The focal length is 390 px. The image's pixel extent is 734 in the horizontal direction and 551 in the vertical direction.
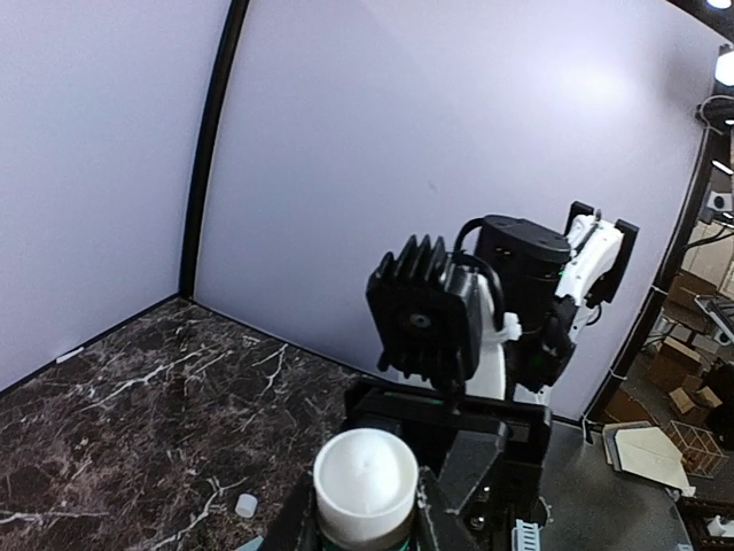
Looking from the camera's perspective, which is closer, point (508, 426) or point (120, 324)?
point (508, 426)

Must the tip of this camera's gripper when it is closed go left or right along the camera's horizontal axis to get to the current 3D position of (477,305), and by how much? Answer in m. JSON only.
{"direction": "right", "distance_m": 0.042}

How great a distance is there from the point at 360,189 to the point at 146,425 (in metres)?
0.571

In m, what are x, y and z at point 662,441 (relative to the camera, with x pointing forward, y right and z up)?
(0.683, 0.723, -0.389)

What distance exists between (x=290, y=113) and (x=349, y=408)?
70.5 centimetres

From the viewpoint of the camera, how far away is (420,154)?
0.713m

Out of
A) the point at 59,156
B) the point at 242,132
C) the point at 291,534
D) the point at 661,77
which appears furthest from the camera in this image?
the point at 242,132

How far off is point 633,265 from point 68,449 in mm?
1008

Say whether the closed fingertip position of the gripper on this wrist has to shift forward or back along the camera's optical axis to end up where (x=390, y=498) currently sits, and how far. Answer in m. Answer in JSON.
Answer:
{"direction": "back", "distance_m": 0.025}

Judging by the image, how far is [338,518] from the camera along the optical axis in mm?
66

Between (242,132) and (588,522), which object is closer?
(588,522)

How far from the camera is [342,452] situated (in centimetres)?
7.5

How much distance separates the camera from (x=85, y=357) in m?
0.574

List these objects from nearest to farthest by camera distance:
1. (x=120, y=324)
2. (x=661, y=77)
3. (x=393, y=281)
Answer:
(x=393, y=281), (x=661, y=77), (x=120, y=324)

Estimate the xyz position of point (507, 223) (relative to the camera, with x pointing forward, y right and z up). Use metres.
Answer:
(0.239, 0.096, 0.035)

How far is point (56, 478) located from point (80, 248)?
389 mm

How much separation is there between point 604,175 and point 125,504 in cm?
91.8

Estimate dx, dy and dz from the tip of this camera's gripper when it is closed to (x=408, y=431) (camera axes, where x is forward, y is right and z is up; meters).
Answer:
(0.074, 0.020, -0.015)

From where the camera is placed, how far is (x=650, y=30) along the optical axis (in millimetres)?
505

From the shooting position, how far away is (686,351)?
2633 millimetres

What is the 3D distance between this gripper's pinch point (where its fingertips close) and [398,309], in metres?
0.066

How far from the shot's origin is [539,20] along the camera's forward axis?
57.0 cm

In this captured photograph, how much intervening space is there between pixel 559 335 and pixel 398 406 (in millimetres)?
167

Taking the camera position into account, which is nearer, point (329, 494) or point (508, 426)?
point (329, 494)

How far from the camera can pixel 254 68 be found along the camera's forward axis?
29.44 inches

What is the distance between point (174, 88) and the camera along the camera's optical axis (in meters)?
0.664

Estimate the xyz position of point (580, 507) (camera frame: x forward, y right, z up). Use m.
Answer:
(0.527, 0.388, -0.400)
